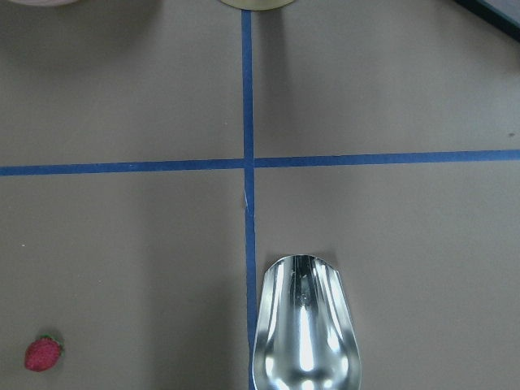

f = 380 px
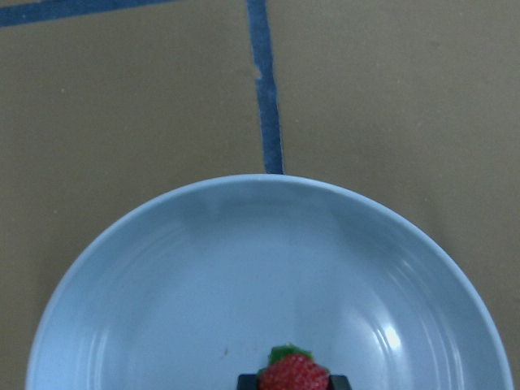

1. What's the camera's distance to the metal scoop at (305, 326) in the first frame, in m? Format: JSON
{"estimate_m": 0.353}
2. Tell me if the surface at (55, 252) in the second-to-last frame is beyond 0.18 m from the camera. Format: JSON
{"estimate": true}
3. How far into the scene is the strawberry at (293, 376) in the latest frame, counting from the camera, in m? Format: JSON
{"estimate_m": 0.135}
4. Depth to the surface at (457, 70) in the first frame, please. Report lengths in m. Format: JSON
{"estimate_m": 0.370}
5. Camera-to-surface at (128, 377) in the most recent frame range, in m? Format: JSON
{"estimate_m": 0.174}
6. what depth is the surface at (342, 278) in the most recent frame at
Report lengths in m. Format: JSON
{"estimate_m": 0.170}
